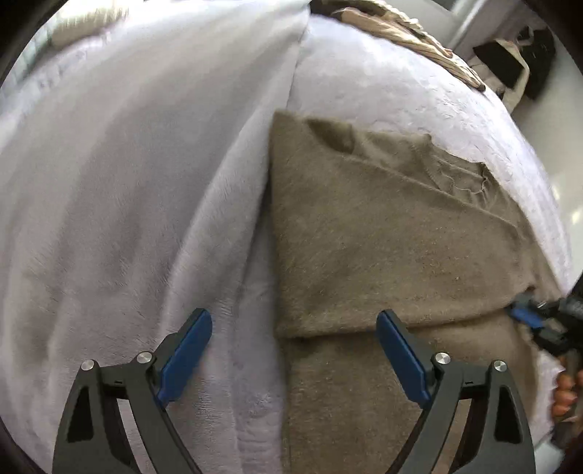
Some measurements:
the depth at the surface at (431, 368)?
6.0 centimetres
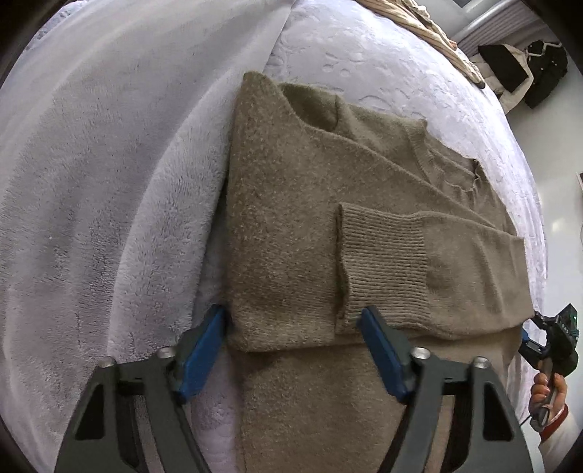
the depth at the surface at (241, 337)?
9.7 centimetres
